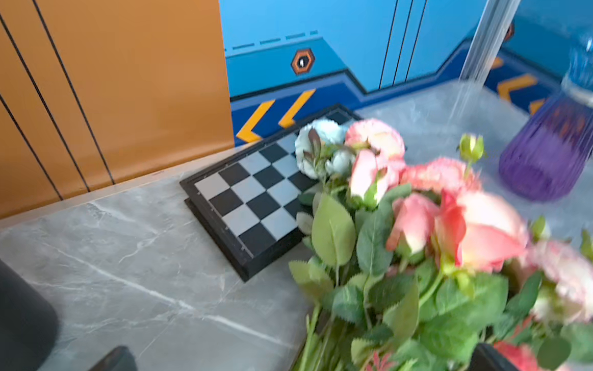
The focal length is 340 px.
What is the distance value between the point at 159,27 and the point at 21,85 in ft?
0.56

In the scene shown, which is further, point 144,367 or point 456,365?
point 144,367

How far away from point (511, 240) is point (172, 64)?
448 millimetres

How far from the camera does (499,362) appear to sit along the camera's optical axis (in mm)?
87

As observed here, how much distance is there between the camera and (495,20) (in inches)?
27.99

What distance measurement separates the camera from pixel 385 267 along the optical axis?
0.32 m

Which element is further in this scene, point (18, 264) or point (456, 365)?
point (18, 264)

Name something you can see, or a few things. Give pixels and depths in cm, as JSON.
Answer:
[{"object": "blooms", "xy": [477, 228], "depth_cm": 26.0}]

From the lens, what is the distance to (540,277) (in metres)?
0.31

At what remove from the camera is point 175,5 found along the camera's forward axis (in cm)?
43.1

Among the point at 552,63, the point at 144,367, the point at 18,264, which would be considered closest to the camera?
the point at 144,367

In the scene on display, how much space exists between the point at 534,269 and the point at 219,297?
12.92 inches

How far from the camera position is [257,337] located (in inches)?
15.13

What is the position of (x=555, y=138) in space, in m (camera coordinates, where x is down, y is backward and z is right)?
(-0.063, -0.471, 0.365)

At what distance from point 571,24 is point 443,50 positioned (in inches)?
8.87

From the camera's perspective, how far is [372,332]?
26.9 cm

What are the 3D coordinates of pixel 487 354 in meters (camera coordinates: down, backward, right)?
(0.042, -0.091, 0.051)

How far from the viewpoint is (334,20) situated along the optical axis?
555 mm
